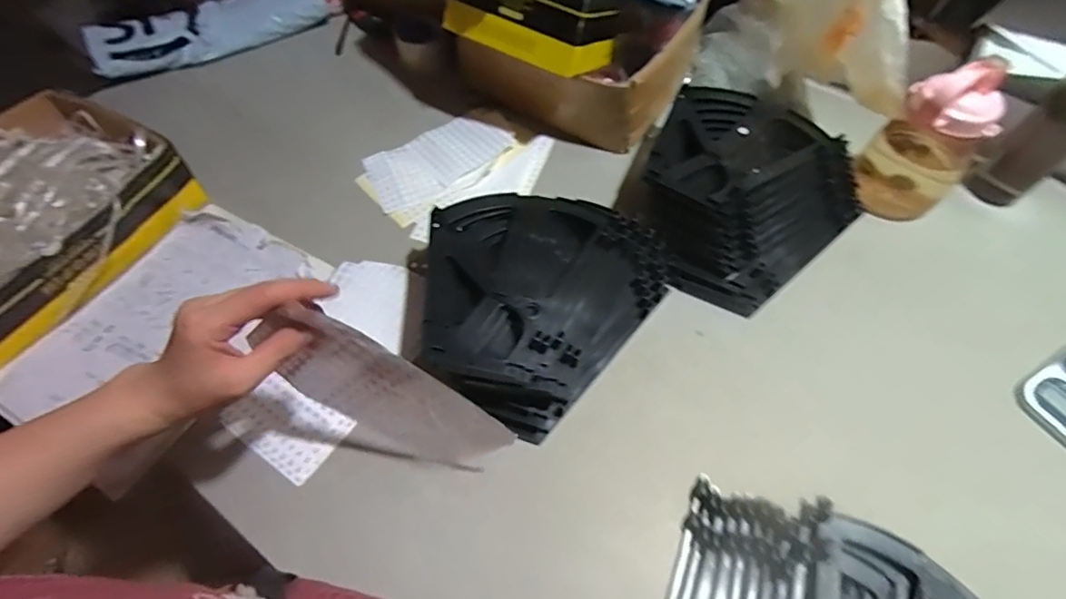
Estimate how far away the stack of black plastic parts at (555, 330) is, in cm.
62.2
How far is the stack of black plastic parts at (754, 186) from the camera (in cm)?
70.8
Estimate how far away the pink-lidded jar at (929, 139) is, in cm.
67.3
